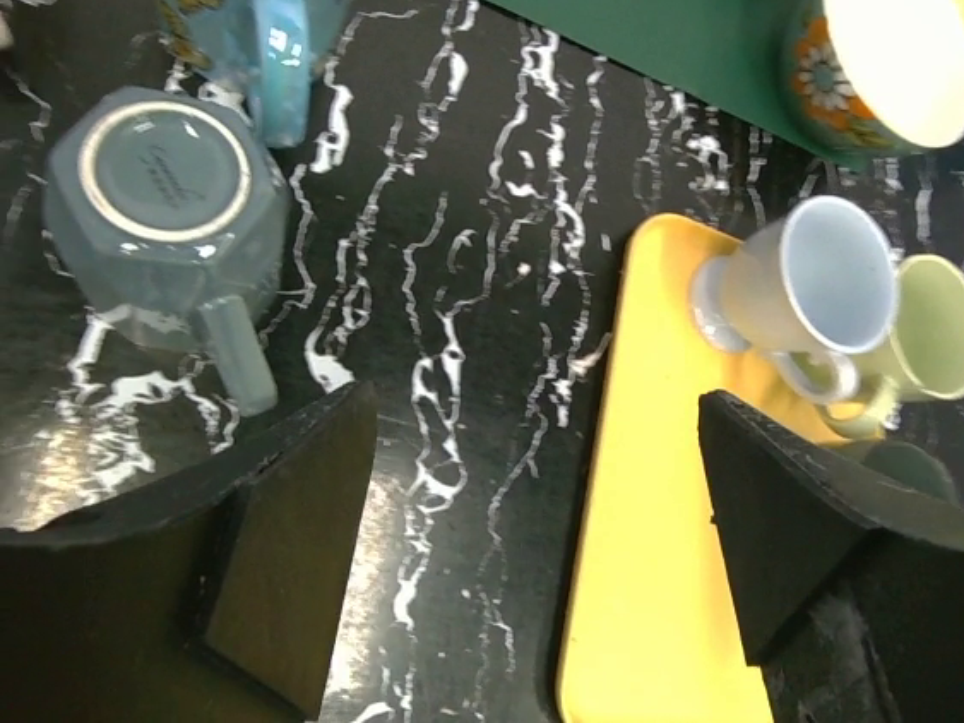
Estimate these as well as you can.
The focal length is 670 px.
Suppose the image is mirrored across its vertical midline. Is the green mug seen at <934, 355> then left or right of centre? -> left
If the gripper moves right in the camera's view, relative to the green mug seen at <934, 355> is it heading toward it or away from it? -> toward it
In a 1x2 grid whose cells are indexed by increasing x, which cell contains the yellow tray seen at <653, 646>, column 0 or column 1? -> column 1
